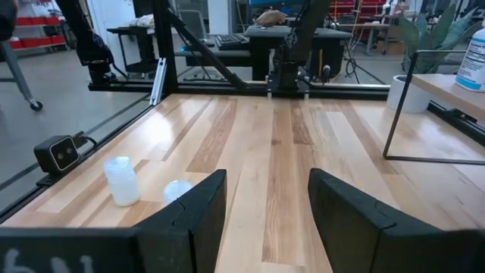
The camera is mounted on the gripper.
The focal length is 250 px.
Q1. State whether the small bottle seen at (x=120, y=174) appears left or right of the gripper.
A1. I'm going with left.

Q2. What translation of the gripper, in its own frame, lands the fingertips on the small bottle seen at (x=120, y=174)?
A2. Shift 16.6 cm to the left, 9.1 cm down and 17.4 cm forward.

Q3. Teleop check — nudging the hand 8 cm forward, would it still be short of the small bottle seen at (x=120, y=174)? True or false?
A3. true

